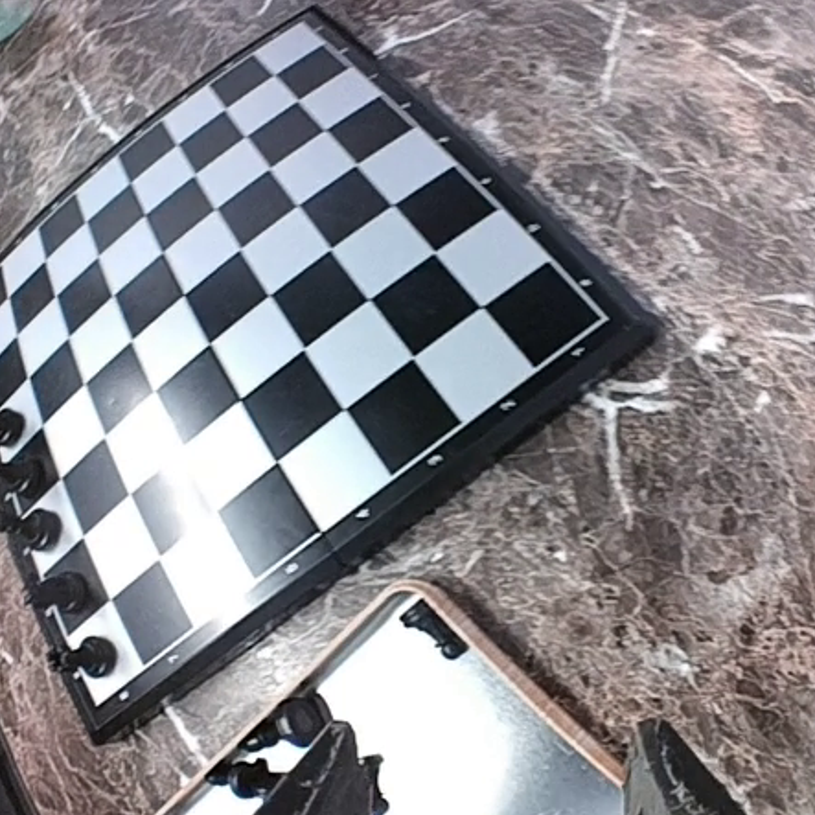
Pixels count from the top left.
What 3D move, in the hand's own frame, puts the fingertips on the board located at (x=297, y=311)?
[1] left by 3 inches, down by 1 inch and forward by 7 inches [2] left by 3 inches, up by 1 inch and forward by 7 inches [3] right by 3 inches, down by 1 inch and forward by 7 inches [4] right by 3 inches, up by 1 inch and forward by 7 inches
2

